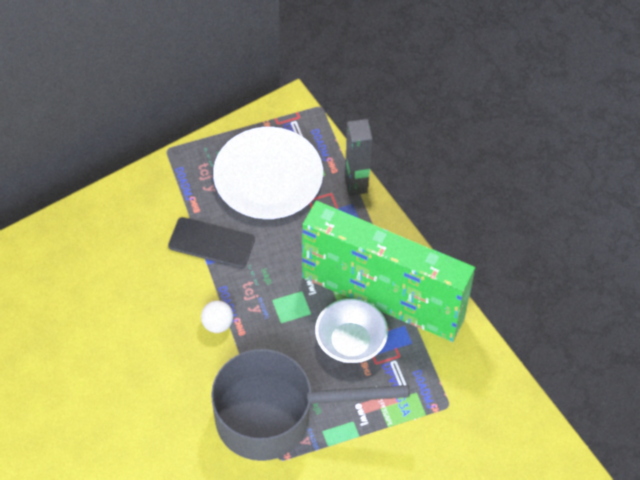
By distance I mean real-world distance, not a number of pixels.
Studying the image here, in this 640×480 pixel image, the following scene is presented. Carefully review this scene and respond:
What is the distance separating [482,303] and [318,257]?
2.995 feet

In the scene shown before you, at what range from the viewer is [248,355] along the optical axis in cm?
282.4

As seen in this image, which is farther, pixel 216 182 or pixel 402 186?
pixel 402 186

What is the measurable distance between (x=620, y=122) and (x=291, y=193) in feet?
4.009

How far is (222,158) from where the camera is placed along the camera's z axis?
310.9 cm

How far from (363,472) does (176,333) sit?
42.6 centimetres

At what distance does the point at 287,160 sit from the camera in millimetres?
3128

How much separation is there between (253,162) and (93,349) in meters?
0.487

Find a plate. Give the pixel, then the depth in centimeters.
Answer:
[268,172], 311.4 centimeters

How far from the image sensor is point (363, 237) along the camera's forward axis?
9.273 feet

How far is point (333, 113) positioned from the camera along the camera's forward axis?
4002 millimetres

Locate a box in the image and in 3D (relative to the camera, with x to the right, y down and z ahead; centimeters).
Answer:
(386, 271), at (11.6, 5.5, 283.9)

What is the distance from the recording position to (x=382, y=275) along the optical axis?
9.374 feet

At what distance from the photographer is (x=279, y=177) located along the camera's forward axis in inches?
122.37

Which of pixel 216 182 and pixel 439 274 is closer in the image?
pixel 439 274

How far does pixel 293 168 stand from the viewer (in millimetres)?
3119

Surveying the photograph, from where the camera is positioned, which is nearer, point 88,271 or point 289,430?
point 289,430

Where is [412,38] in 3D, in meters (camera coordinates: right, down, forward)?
(0.233, -0.509, 4.124)

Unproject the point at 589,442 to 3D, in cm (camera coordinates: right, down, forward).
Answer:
(58.8, 44.1, 356.3)
